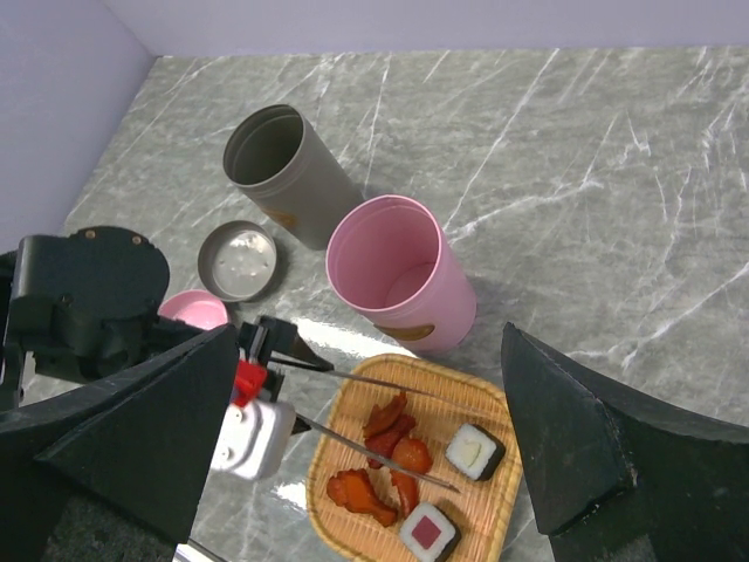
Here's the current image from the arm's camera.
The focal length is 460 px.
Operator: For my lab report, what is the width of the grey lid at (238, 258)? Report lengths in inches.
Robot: 4 inches
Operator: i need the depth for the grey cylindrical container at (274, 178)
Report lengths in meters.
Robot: 0.46 meters
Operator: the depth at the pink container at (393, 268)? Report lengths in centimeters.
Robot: 51 centimeters
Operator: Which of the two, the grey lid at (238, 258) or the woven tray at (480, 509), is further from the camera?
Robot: the grey lid
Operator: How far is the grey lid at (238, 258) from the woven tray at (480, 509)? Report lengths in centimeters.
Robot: 43 centimeters
